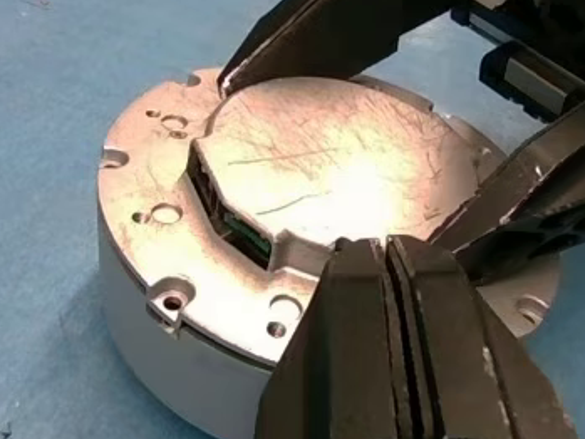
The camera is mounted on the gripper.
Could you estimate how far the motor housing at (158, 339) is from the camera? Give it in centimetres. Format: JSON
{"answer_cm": 10.8}
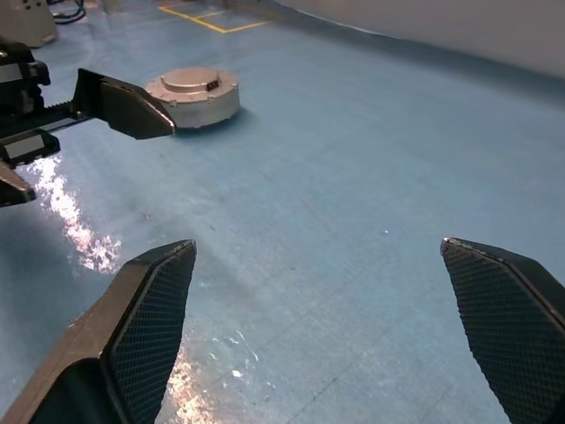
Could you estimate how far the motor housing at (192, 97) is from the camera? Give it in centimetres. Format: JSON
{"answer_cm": 37.1}
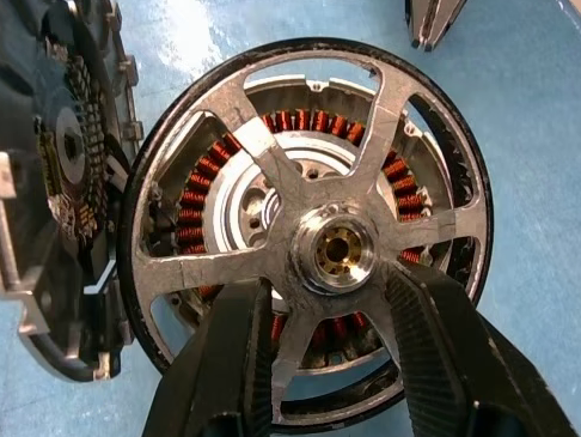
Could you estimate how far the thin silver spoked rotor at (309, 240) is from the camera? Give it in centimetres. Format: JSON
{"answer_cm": 9.3}
